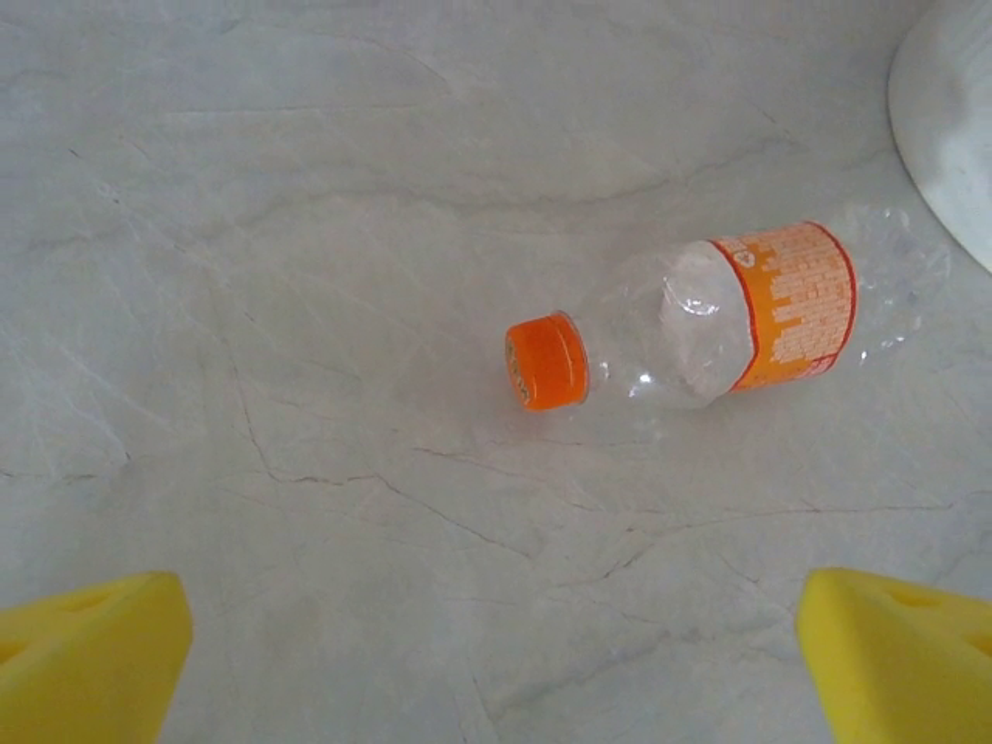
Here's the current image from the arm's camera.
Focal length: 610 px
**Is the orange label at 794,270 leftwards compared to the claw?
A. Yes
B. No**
B. No

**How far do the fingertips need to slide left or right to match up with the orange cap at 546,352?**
right 0.7 in

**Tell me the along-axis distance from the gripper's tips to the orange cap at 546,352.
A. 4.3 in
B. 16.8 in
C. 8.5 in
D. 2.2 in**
A. 4.3 in

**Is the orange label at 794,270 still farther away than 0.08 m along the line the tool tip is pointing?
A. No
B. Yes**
B. Yes

